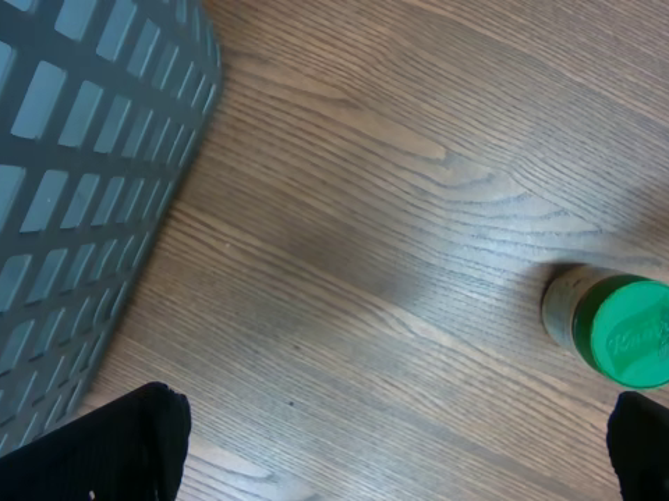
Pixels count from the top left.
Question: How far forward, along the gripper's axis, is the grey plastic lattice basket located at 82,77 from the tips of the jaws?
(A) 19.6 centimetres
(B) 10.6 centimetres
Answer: B

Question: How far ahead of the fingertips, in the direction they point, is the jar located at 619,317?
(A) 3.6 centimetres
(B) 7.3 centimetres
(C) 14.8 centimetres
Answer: C

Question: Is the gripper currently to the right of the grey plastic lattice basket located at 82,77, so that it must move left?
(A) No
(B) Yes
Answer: B

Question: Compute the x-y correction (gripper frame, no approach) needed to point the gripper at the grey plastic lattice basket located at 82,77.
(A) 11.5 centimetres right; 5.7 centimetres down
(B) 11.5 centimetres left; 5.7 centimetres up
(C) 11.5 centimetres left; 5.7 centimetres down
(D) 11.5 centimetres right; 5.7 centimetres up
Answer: B

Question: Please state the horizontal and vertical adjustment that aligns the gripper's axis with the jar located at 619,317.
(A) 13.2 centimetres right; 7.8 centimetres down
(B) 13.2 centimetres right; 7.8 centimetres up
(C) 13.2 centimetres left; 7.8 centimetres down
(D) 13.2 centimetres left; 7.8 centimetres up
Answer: A

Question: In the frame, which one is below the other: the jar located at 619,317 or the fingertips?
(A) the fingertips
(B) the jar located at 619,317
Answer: A

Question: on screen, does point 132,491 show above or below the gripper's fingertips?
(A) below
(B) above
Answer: A

